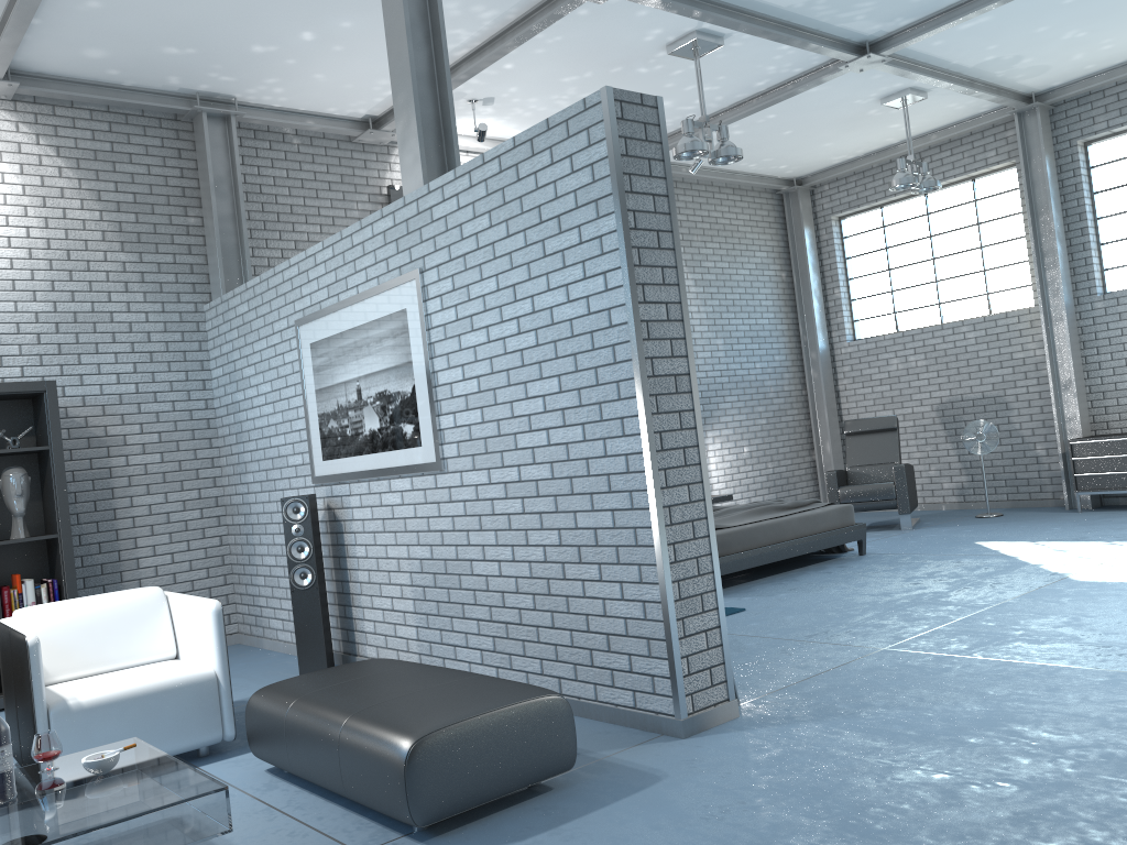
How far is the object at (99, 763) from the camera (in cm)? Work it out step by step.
Endpoints: (81, 760), (122, 751)
Physical size ≈ 12.9 cm
Size in the image = √((122 - 81)² + (760 - 751)²) = 42 px
Focal length ≈ 980 px
Depth = focal length × physical size / size in the image = 980 × 12.9 / 42 = 301.0 cm
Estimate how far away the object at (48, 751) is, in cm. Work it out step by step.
Endpoints: (46, 731), (46, 765)
Physical size ≈ 11.0 cm
Size in the image = 765 - 731 = 34 px
Depth = focal length × physical size / size in the image = 980 × 11.0 / 34 = 317.1 cm
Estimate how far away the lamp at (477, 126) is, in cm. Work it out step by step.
Endpoints: (479, 99), (478, 142)
Physical size ≈ 35.0 cm
Size in the image = √((479 - 478)² + (142 - 99)²) = 43 px
Depth = focal length × physical size / size in the image = 980 × 35.0 / 43 = 797.7 cm
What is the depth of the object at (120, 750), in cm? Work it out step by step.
Endpoints: (97, 756), (136, 745)
Physical size ≈ 12.5 cm
Size in the image = √((136 - 97)² + (756 - 745)²) = 41 px
Depth = focal length × physical size / size in the image = 980 × 12.5 / 41 = 298.8 cm
